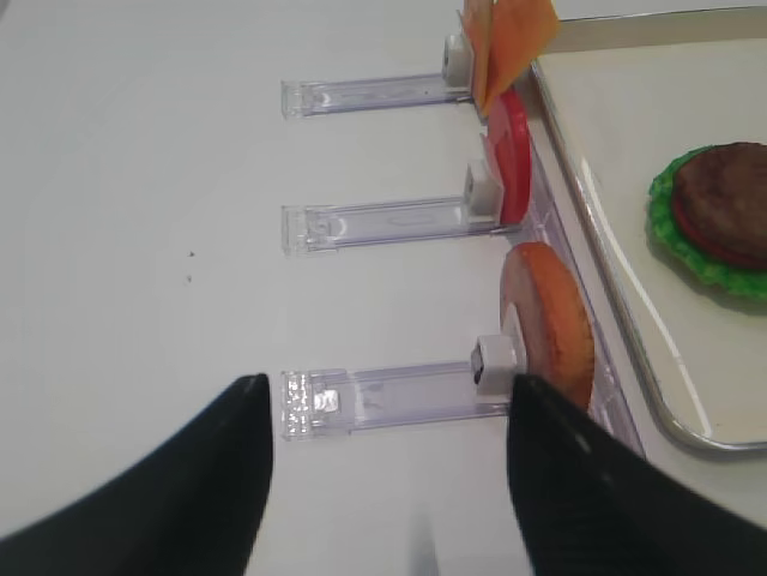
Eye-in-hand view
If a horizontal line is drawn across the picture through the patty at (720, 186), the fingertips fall below it.
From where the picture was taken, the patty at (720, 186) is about 0.357 meters away.
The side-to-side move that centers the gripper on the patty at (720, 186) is 0.204 meters to the right.
